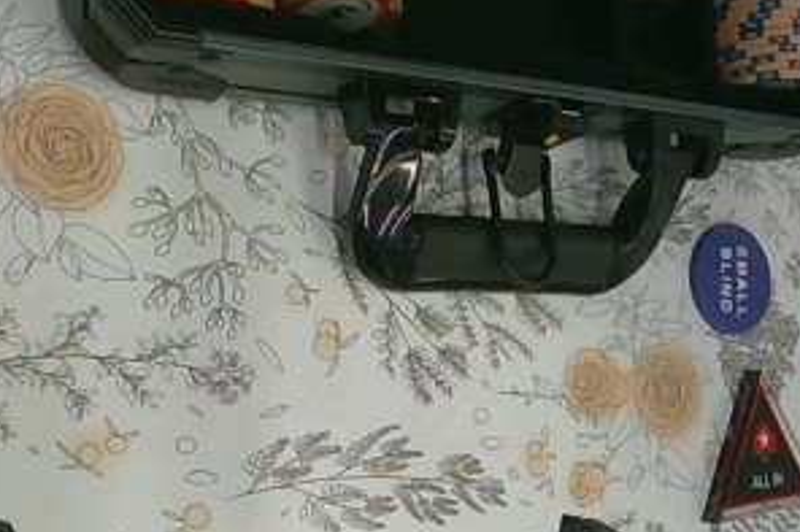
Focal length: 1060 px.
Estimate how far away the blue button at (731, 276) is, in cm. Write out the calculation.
Physical size ≈ 4.7 cm
Edge pixels: (731, 225), (731, 333)
Size in pixels = 333 - 225 = 108 px
Depth = focal length × physical size / size in pixels = 1060 × 4.7 / 108 = 46.1 cm
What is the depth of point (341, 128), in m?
0.365
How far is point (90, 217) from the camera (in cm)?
32.2
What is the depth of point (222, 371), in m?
0.342
